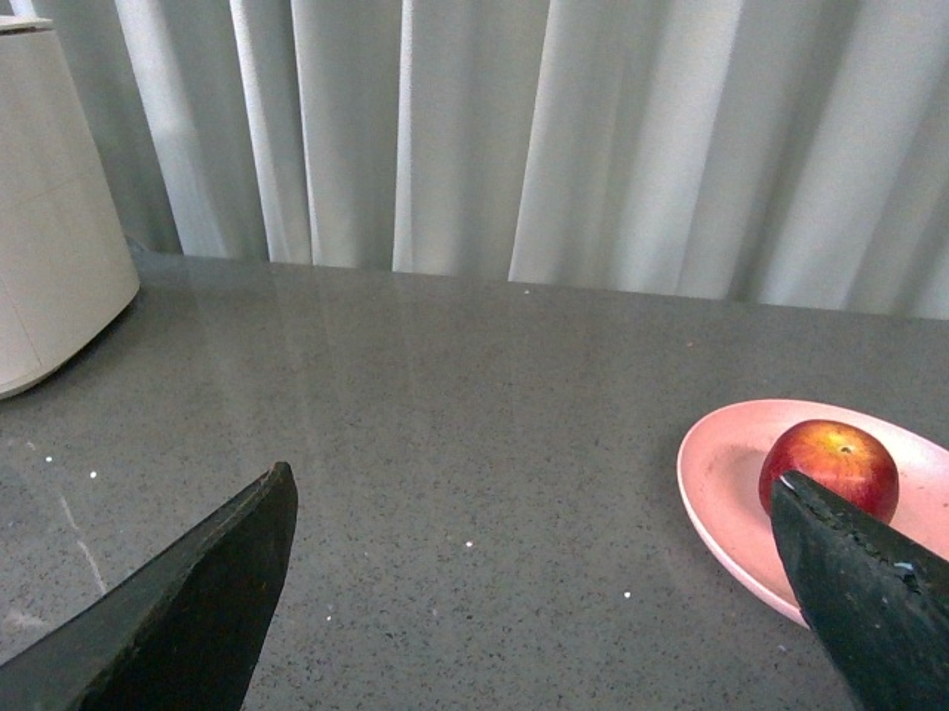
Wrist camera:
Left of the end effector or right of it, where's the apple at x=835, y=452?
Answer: right
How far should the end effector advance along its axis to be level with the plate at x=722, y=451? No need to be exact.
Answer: 29 cm
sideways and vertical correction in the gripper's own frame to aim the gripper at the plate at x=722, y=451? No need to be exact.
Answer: 19 cm right, 22 cm down
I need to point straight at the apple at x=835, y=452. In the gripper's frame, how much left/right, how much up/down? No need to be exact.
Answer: 22 cm right, 16 cm down
